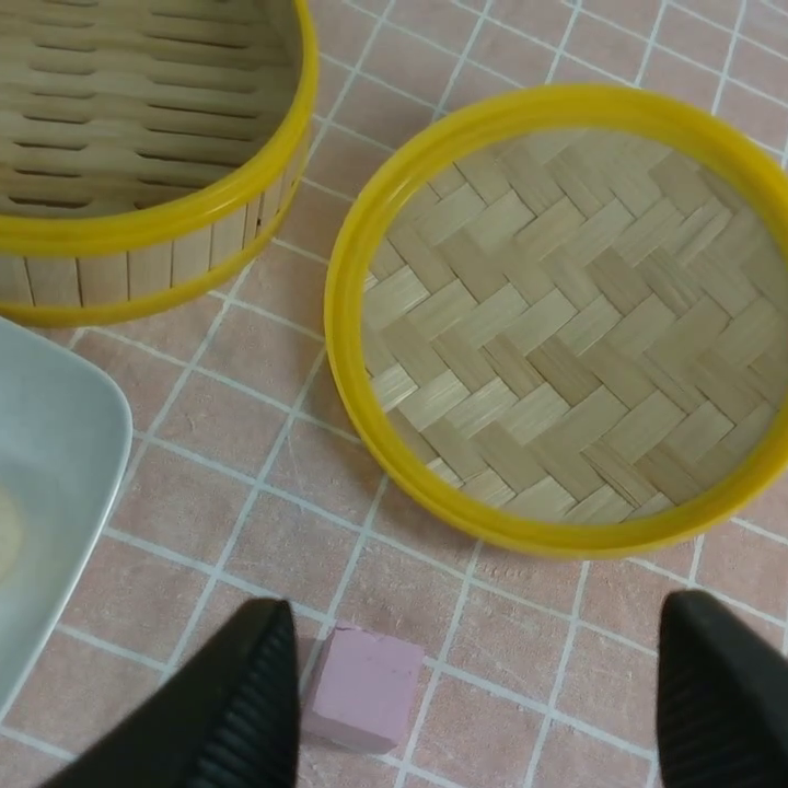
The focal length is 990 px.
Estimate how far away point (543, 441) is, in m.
0.444
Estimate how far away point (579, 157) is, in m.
0.477
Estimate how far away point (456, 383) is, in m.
0.454
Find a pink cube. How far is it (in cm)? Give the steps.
Position in the image: (367, 669)
Edges: (347, 746), (381, 635)
Size in pixels = sqrt((381 - 347)^2 + (746 - 635)^2) = 116 px
Actual size: about 4.2 cm
Distance from the camera = focal length * actual size / size in pixels = 990 * 4.2 / 116 = 35.8 cm
